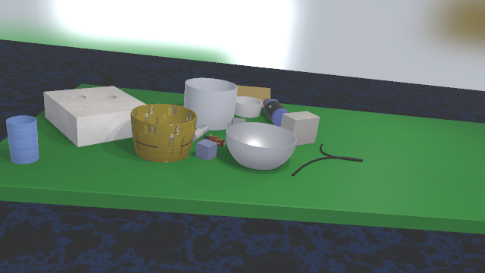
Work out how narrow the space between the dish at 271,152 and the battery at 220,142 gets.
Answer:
0.024 m
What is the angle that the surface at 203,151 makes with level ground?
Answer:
90°
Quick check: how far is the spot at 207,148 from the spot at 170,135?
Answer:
0.083 m
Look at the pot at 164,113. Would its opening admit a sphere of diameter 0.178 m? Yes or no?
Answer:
no
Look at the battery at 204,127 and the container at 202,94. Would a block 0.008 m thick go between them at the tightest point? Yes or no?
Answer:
yes
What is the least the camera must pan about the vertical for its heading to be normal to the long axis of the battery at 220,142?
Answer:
22°
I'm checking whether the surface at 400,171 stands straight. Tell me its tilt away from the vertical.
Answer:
90°
